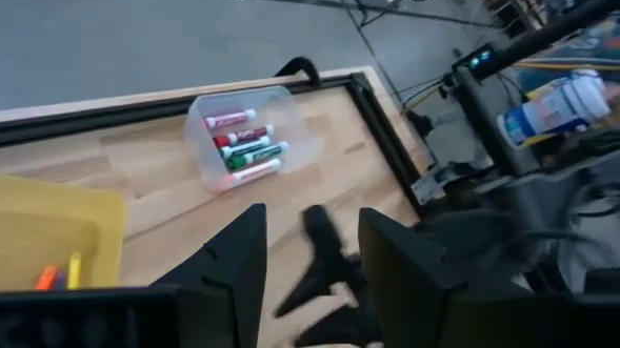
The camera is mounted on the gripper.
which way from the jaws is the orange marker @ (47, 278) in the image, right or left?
Left.

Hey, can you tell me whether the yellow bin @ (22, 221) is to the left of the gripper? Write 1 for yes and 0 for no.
1

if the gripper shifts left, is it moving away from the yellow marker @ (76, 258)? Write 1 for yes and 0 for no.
0

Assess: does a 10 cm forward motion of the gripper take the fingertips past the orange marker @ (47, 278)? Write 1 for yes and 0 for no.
0

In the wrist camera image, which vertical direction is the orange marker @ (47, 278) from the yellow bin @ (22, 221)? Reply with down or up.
Down.

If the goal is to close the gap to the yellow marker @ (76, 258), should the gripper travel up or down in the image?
Down.

